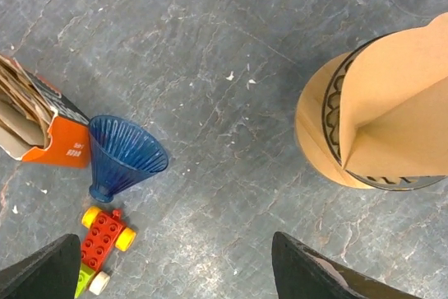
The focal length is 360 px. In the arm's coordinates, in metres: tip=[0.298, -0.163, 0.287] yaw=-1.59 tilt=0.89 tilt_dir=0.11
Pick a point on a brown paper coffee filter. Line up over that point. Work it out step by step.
Brown paper coffee filter: pixel (431, 98)
Spot straight below the gripper: (213, 211)
Gap right in the image ≈ 0.168 m
Gap up in the image ≈ 0.089 m
Image right, in the arm's axes = (cos(yaw), sin(yaw)) = (cos(-1.59), sin(-1.59)) = (-0.019, -1.000)
Image up, in the arm's axes = (-sin(yaw), cos(yaw)) = (1.000, -0.019)
Move = gap right × image right + gap up × image up = 0.168 × (-0.019, -1.000) + 0.089 × (1.000, -0.019) = (0.086, -0.170) m
Target = tip + move = (0.298, -0.163) + (0.086, -0.170) = (0.384, -0.333) m
Length of the move = √(0.086² + (-0.170)²) = 0.191 m
Lined up before moving (within 0.02 m)? 0.191 ≥ 0.02, so no
